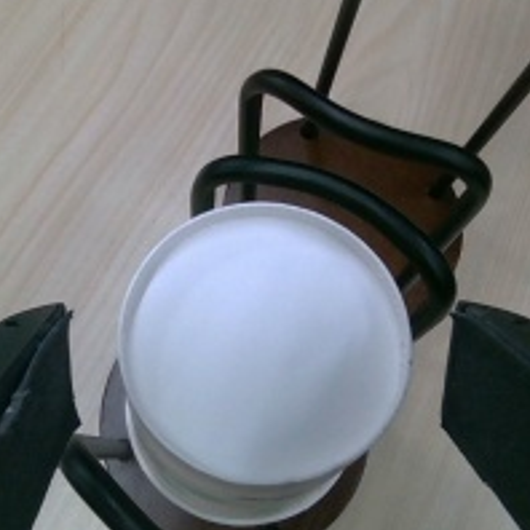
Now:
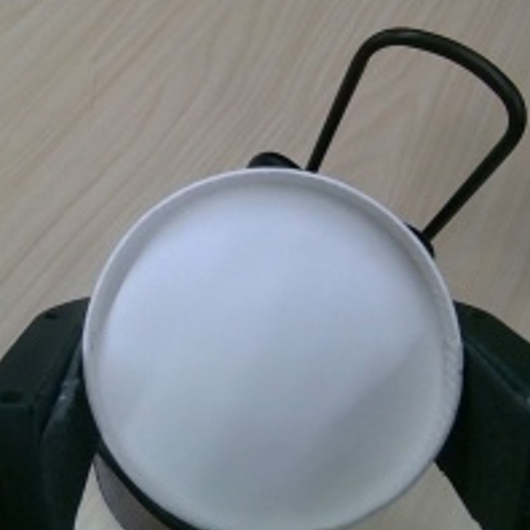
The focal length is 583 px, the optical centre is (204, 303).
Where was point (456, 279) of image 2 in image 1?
[501, 203]
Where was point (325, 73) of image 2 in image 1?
out of view
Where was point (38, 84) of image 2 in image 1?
out of view
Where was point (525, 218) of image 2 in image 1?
out of view
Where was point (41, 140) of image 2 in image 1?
[9, 91]
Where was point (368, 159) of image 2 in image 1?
[387, 70]
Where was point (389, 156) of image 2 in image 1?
[412, 64]
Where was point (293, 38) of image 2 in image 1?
out of view
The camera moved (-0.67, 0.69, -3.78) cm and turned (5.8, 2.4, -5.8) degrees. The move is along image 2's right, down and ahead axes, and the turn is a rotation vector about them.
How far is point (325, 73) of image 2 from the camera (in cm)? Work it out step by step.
Match in image 1: out of view, so can't triangulate
Depth by eye ≈ 37.4 cm
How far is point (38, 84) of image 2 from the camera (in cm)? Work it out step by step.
Match in image 1: out of view, so can't triangulate
Depth by eye ≈ 35.3 cm
